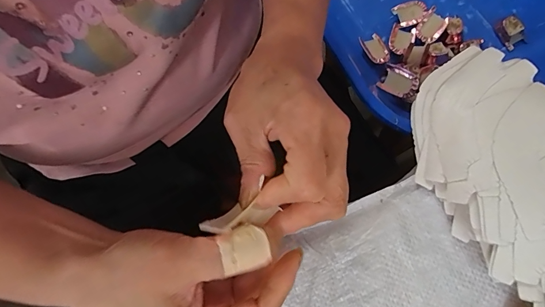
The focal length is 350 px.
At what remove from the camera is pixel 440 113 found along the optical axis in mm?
258

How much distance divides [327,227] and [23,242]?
0.19m

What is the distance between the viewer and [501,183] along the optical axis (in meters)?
0.22

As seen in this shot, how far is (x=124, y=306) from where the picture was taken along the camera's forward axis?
0.650ft

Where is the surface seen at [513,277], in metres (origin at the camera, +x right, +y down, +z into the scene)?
(0.157, 0.080, 0.211)

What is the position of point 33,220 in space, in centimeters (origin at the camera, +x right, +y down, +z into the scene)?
(-14.4, 4.0, 24.7)

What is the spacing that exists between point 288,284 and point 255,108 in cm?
10.0

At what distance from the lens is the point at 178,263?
0.613 ft

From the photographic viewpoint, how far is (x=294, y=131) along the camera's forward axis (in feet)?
0.56

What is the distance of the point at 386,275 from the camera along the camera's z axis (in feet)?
0.81

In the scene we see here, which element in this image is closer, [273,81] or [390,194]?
[273,81]

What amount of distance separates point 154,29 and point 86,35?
3.8cm

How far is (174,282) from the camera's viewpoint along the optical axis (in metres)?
0.19

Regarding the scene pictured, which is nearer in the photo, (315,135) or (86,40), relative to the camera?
(315,135)

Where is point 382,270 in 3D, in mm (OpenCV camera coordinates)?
(80, 83, 246)

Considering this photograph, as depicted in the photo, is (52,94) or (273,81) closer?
(273,81)

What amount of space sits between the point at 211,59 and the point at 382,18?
38.4cm

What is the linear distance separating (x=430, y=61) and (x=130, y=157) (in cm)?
43.9

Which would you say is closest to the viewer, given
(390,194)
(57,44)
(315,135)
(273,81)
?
(315,135)

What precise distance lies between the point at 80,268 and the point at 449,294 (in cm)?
23.1

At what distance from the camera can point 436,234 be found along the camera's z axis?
0.25 meters

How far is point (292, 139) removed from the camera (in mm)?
171

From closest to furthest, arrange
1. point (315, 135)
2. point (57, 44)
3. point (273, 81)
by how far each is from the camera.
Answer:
point (315, 135), point (273, 81), point (57, 44)
